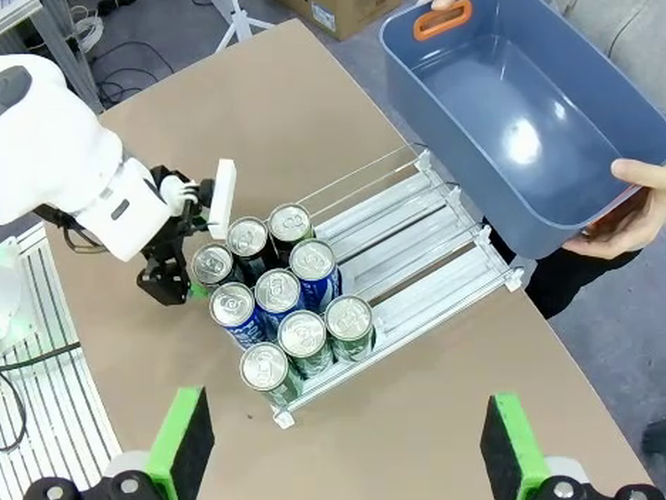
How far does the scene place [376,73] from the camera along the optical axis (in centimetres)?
200.1

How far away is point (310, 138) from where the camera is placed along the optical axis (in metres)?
0.818

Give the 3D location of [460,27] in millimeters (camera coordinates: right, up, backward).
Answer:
(156, 274, -577)

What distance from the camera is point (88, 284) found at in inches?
29.22

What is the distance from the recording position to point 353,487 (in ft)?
1.959

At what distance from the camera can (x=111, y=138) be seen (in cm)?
42.7

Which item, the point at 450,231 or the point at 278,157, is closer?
the point at 450,231

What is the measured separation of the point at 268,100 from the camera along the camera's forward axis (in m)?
0.860

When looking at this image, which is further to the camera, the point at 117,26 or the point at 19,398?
the point at 117,26

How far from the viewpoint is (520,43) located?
58.5 centimetres

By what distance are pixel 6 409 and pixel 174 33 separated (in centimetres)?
197.8

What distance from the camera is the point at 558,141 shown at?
0.549m

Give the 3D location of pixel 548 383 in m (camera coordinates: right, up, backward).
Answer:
(0.289, -0.179, -0.629)

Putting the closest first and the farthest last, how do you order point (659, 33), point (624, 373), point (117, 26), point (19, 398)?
point (659, 33)
point (19, 398)
point (624, 373)
point (117, 26)

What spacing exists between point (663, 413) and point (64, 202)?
1.775 meters

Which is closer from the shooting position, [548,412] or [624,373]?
[548,412]

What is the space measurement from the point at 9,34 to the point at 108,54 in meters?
0.532

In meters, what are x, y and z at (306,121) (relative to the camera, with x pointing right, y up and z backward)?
(-0.044, 0.213, -0.833)

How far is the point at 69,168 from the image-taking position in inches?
15.21

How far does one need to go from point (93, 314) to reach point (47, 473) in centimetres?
32.5

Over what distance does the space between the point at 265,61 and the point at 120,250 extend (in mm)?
588

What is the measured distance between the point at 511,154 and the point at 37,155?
480 millimetres

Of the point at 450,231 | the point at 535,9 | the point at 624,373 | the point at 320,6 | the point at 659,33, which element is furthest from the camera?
the point at 320,6
